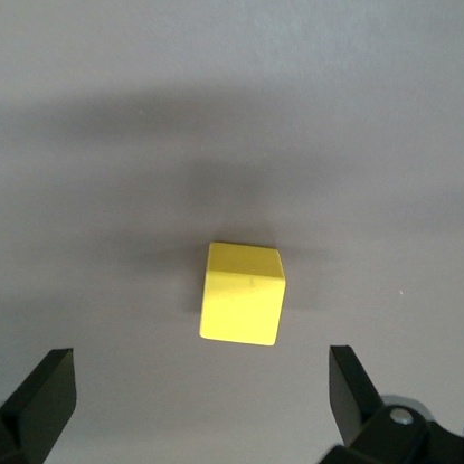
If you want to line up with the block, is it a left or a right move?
right

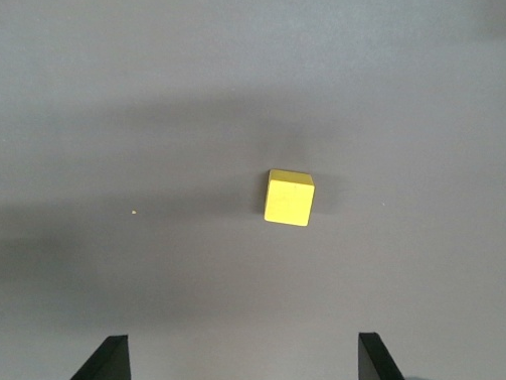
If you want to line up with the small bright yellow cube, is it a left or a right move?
right

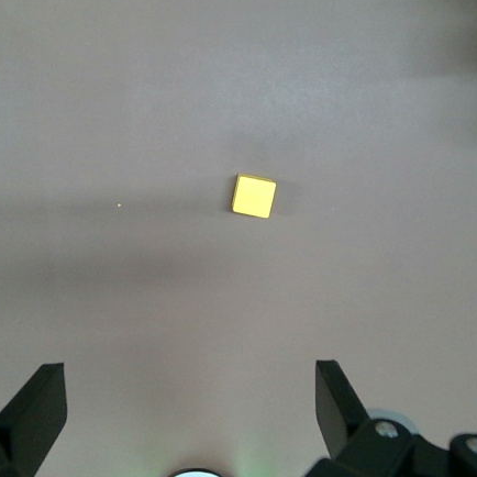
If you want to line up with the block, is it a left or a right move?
right

